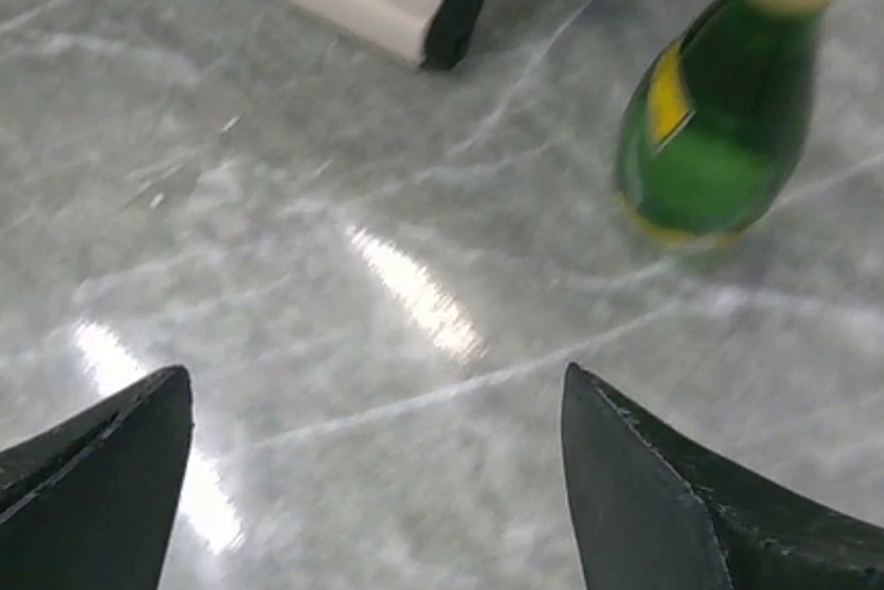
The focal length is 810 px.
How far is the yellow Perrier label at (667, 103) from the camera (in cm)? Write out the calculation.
Actual span ≈ 3.0 cm
Edges: (663, 51), (671, 137)
Apparent span = sqrt((671 - 663)^2 + (137 - 51)^2) = 86 px
Distance from the camera = focal length * actual span / apparent span = 810 * 3.0 / 86 = 28.3 cm
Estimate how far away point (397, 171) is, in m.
0.406
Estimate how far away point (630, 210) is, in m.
0.351
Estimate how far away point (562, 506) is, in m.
0.351
